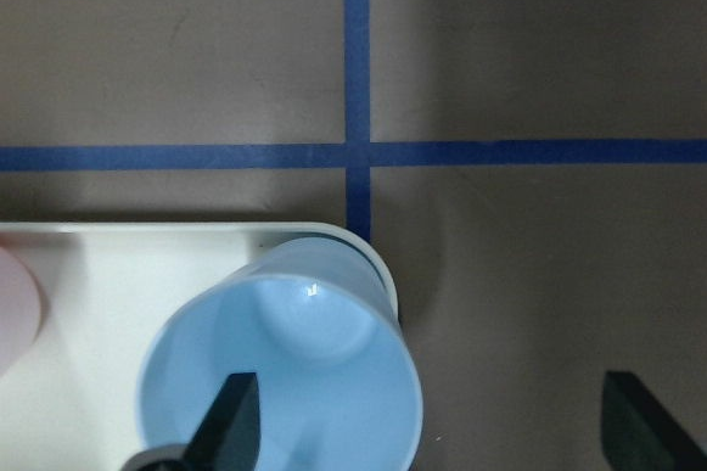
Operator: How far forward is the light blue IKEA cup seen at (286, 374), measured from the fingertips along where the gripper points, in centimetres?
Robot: 6.1
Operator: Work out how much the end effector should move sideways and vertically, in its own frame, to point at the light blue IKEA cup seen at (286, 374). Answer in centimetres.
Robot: 5.5 left, 2.6 down
